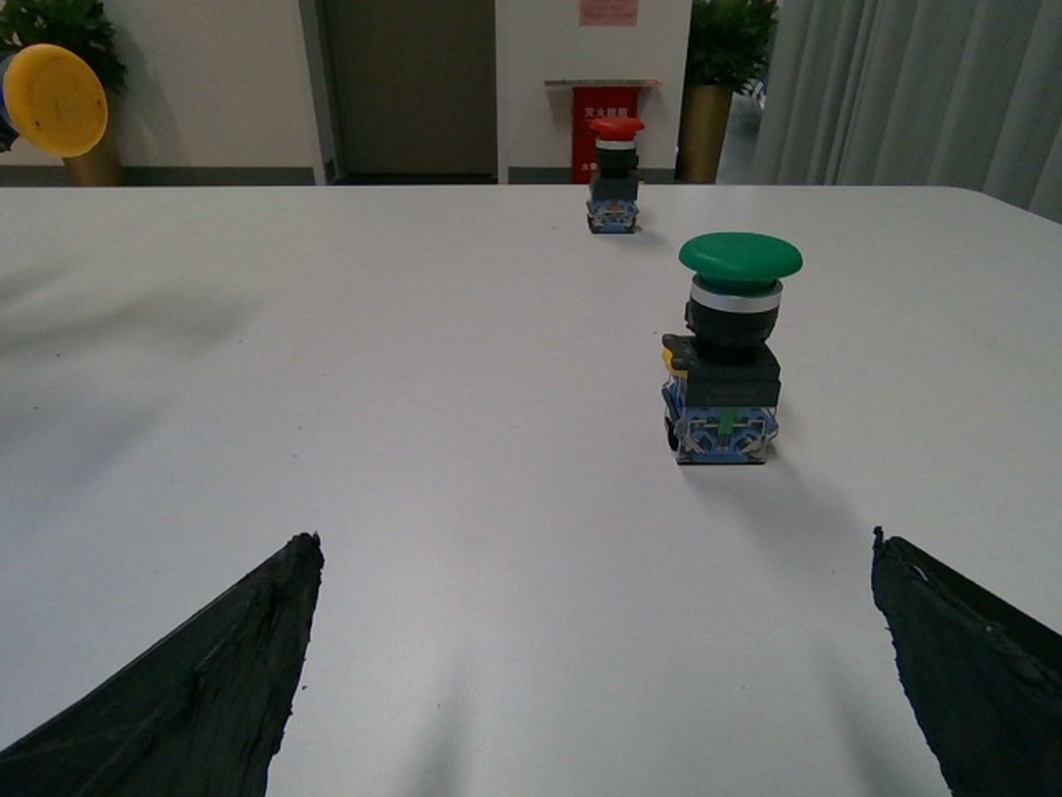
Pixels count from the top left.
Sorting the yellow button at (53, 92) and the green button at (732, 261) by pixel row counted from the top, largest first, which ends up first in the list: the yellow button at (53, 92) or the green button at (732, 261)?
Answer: the green button
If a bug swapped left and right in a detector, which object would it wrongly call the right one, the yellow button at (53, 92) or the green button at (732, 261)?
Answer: the yellow button
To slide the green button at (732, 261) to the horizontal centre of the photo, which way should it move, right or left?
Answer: left
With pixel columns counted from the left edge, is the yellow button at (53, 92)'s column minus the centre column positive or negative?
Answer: negative
